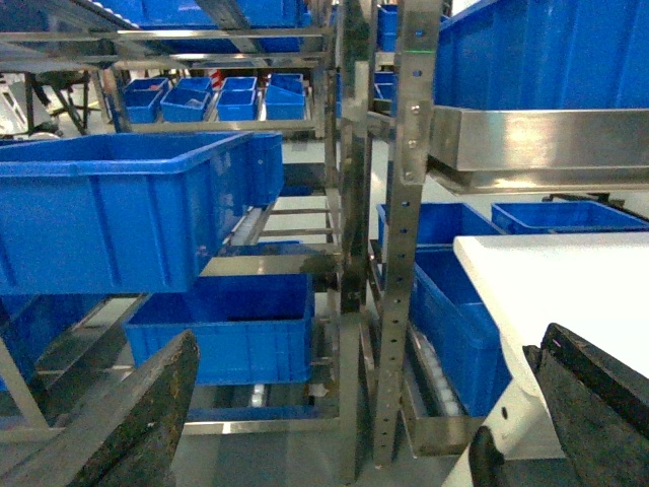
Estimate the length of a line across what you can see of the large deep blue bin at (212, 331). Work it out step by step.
Real span ≈ 41.1 cm
Edge pixels: (127, 334), (310, 328)
Apparent span = sqrt((310 - 127)^2 + (334 - 328)^2) = 183 px
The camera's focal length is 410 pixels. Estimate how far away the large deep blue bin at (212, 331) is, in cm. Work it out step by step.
Distance from the camera = focal length * real span / apparent span = 410 * 41.1 / 183 = 92.1 cm
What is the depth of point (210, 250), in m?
0.619
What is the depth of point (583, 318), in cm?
44.4
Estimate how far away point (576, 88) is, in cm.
48.6
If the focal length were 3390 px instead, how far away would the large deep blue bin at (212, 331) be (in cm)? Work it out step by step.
Distance from the camera = focal length * real span / apparent span = 3390 * 41.1 / 183 = 761.4 cm
